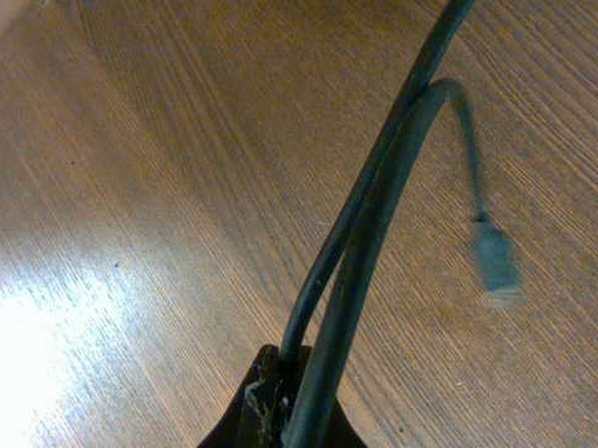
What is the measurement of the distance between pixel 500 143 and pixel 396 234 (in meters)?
0.074

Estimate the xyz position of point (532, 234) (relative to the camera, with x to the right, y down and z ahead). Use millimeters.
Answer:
(121, 6, 210)

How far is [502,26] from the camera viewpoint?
224 millimetres

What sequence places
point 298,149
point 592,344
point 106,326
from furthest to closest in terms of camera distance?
point 106,326 > point 298,149 > point 592,344

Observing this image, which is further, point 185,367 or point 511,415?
point 185,367

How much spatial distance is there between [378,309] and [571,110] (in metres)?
0.147

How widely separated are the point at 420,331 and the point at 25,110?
0.330 metres

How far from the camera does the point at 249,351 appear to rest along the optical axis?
9.64 inches

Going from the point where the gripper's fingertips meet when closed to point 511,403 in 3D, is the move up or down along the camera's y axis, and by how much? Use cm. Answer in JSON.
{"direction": "down", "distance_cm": 5.8}

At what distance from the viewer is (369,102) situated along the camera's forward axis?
0.240 m

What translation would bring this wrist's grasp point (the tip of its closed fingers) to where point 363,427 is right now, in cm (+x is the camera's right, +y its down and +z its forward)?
(3.7, 7.9, 12.8)

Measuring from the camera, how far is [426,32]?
0.235m

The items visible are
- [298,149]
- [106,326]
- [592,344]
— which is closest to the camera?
[592,344]

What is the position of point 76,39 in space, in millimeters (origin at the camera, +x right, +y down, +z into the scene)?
(-170, -141, 305)

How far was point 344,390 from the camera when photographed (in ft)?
0.747

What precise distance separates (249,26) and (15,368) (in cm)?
29.6

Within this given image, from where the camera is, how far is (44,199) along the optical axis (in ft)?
0.983

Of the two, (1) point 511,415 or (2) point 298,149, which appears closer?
(1) point 511,415

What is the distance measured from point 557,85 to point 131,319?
0.952 ft

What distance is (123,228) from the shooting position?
0.278m

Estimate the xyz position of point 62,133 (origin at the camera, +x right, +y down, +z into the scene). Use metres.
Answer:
(-0.177, -0.068, 0.301)

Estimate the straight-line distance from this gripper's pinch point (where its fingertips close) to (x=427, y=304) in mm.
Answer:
145

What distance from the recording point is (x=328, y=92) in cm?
24.8

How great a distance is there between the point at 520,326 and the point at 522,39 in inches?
6.10

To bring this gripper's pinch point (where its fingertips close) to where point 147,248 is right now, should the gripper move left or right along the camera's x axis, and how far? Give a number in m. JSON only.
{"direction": "left", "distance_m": 0.100}

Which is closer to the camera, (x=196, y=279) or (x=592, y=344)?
(x=592, y=344)

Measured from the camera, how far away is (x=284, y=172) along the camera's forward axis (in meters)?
0.250
